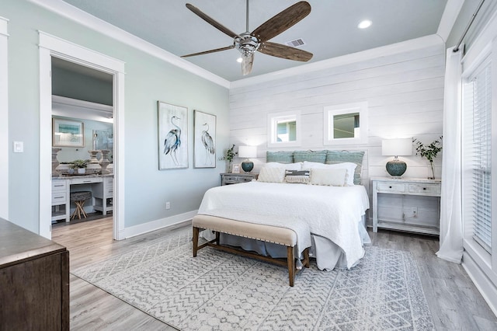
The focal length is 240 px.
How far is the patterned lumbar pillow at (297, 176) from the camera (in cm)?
388.1
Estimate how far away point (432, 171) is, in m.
3.611
